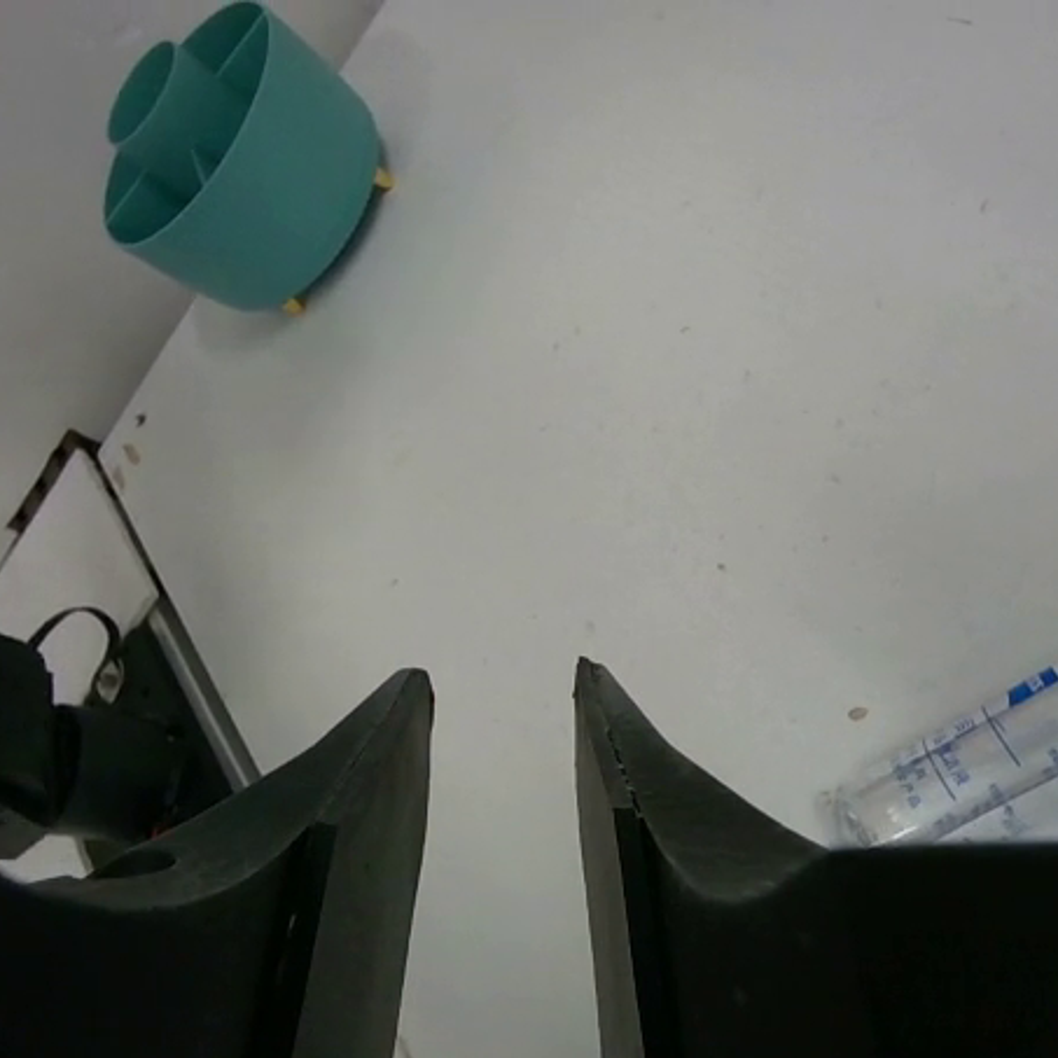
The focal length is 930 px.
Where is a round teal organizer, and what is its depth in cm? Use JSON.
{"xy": [246, 169], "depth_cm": 44.2}
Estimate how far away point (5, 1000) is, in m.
0.04
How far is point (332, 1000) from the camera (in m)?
0.08
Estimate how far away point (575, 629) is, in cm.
35.2
